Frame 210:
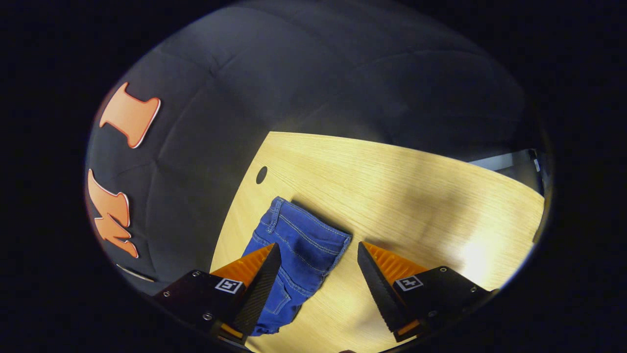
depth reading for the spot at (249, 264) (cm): 9.5
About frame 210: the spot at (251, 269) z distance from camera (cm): 8.9
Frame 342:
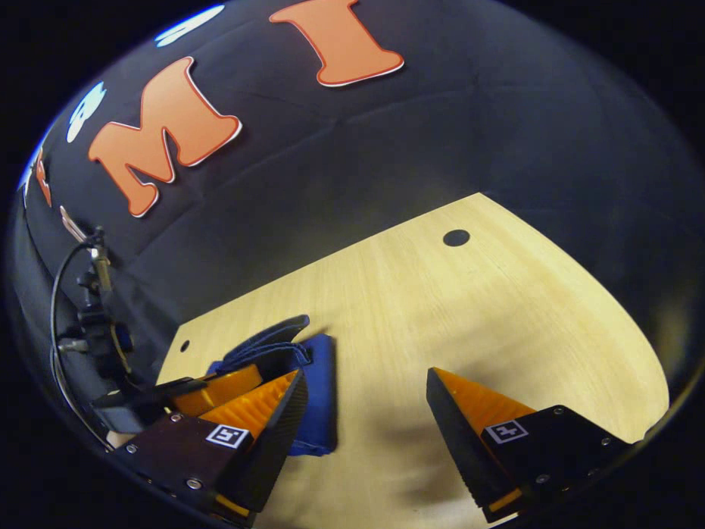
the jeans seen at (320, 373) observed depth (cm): 31.5
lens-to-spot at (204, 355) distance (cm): 55.6
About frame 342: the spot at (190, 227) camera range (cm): 48.2
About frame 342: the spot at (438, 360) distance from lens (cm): 27.9
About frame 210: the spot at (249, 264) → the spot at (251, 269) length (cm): 0.7
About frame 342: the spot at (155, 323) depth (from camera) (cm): 71.3
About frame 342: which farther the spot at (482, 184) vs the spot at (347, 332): spot at (482, 184)
